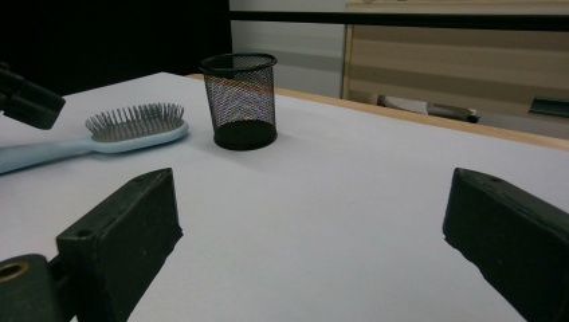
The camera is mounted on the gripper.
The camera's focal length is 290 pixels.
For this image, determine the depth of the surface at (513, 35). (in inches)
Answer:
Approximately 43.1 inches.
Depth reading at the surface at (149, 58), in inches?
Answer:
Around 59.9 inches.
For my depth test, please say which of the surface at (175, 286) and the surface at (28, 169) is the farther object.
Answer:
The surface at (28, 169), by depth.
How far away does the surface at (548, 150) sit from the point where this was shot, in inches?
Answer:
About 13.1 inches from the camera.
